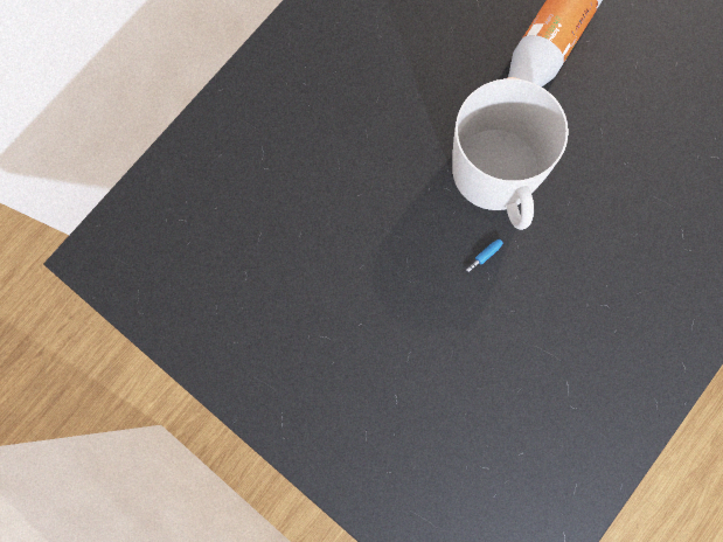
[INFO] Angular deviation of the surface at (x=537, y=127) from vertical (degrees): 3
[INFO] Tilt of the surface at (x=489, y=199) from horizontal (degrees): 87
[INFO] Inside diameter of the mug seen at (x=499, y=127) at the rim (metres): 0.09
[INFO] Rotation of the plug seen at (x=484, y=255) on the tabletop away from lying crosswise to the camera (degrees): 41
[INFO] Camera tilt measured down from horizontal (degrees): 78
